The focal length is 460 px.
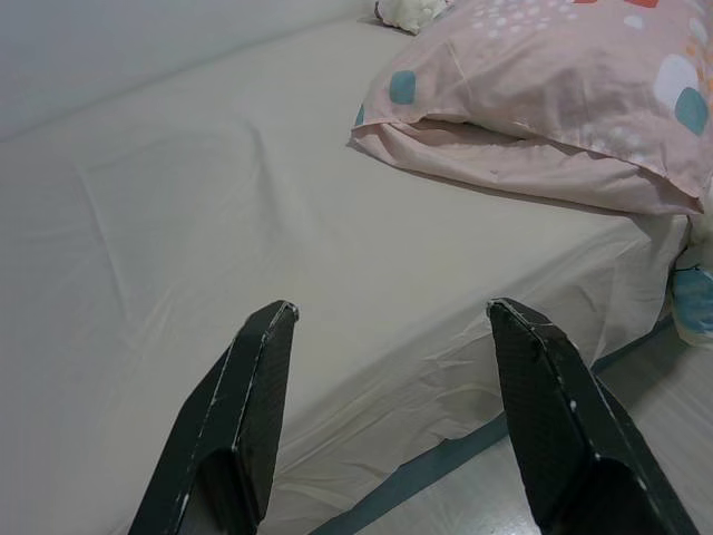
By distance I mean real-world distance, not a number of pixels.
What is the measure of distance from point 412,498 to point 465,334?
0.413 meters

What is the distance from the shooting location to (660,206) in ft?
1.553

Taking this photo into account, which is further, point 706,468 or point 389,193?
point 706,468

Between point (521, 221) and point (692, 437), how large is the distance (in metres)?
0.572

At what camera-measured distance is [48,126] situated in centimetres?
87.2

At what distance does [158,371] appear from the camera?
1.513 feet

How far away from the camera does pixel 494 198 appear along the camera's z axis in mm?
522

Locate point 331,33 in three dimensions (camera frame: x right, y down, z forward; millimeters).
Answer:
(-58, -490, 935)

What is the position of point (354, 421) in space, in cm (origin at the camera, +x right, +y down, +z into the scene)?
(-0.4, 15.5, 43.8)

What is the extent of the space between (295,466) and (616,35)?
0.571 metres

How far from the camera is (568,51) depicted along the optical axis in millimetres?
492

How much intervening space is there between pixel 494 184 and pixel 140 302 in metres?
0.442

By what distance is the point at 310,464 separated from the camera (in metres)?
0.438

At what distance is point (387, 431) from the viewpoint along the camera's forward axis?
0.473 metres

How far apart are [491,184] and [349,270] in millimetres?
198

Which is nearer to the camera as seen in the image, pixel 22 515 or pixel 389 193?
pixel 22 515

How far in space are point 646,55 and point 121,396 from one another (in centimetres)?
66.0

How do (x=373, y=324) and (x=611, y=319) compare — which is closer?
(x=373, y=324)

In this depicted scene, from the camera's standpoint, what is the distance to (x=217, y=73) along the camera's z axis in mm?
883

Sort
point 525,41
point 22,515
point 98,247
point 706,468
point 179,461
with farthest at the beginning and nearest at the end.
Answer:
point 706,468 > point 98,247 > point 525,41 > point 22,515 > point 179,461

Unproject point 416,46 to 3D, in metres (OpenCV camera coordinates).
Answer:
(0.076, -0.290, 0.584)

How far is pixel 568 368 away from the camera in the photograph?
78 millimetres

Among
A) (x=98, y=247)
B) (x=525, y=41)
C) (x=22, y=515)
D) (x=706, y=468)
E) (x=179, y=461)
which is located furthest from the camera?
(x=706, y=468)
